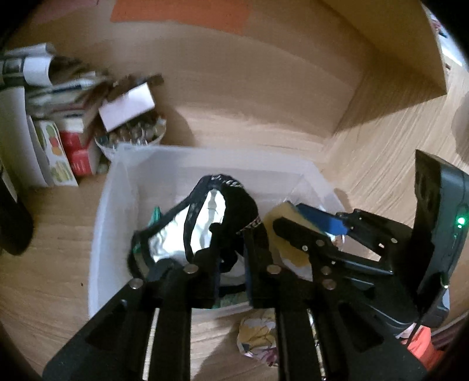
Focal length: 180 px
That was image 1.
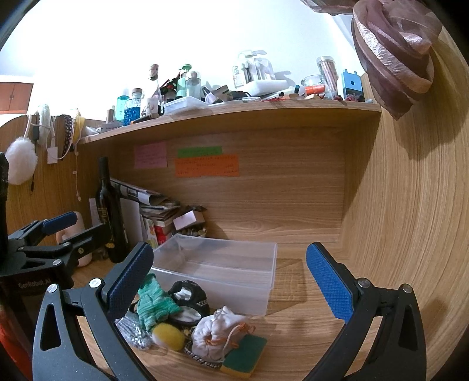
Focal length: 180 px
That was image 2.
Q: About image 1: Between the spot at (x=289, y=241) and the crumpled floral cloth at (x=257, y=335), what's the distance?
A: 9.3 centimetres
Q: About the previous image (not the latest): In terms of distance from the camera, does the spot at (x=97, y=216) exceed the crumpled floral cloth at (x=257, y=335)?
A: no
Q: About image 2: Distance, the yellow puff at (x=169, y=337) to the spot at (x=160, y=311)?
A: 4.9 centimetres
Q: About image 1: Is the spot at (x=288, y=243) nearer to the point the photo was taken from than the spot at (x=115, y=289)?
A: no
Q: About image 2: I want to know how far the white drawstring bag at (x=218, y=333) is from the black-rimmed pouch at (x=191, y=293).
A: 8.0 centimetres
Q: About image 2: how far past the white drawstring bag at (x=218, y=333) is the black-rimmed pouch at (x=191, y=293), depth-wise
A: 6.1 centimetres
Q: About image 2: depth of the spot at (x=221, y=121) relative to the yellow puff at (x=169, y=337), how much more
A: 17.2 centimetres
